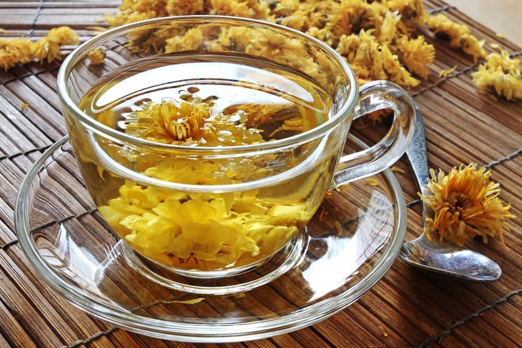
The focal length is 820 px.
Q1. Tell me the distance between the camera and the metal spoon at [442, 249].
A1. 12.5 inches

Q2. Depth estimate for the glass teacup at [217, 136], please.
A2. 10.7 inches

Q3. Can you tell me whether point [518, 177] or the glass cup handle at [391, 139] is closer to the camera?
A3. the glass cup handle at [391, 139]

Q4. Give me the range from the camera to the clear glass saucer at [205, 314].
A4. 10.2 inches

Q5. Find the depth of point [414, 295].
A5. 11.8 inches

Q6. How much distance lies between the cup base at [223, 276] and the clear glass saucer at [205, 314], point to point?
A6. 0.9 inches

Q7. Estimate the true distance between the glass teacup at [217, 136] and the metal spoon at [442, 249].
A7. 4.2 inches

